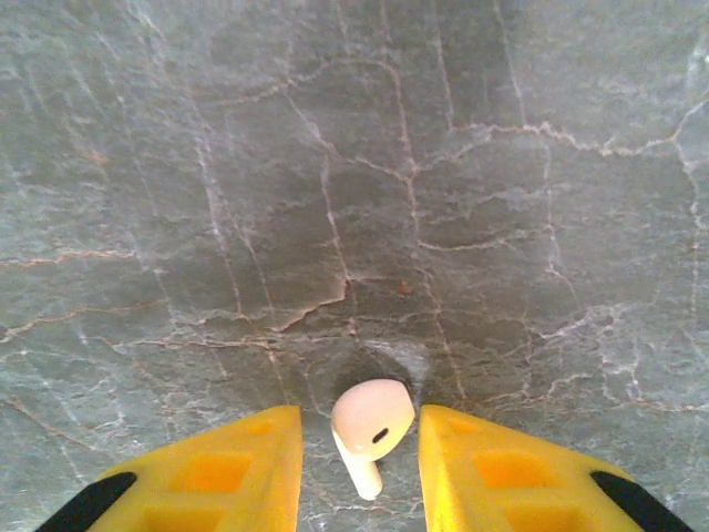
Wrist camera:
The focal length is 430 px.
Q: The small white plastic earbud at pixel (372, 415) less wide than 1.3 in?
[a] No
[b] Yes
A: [b]
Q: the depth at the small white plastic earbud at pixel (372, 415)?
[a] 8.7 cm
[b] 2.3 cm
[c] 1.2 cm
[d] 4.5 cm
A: [a]
